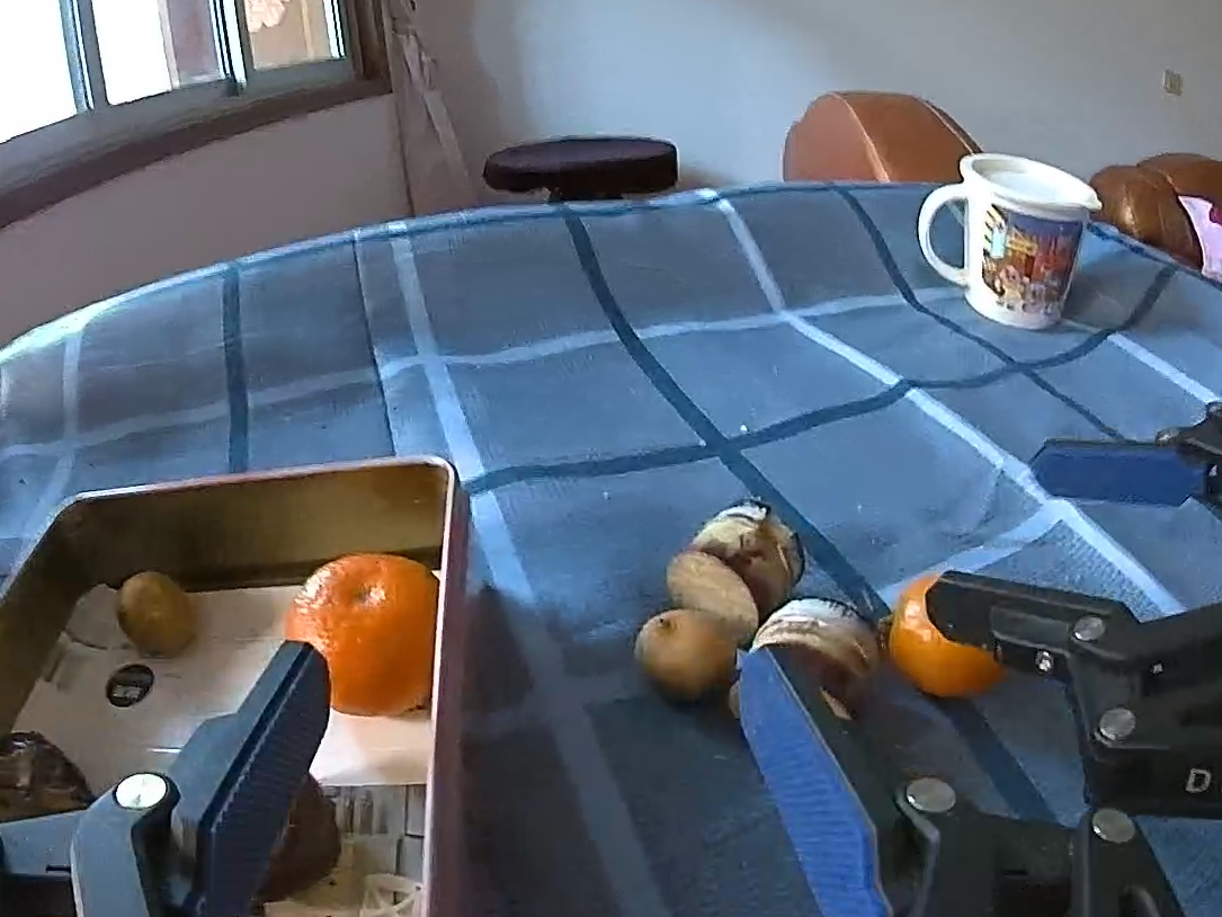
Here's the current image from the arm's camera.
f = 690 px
> If this picture were rotated 180 degrees, would the small brown fruit at (683, 650) end up to the left or right of the small orange fruit at (364, 610)? Return JSON.
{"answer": "left"}
> If this photo were rotated 90 degrees clockwise, would the small orange fruit at (364, 610) be above or below the small brown fruit at (683, 650)? Return JSON.
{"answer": "above"}
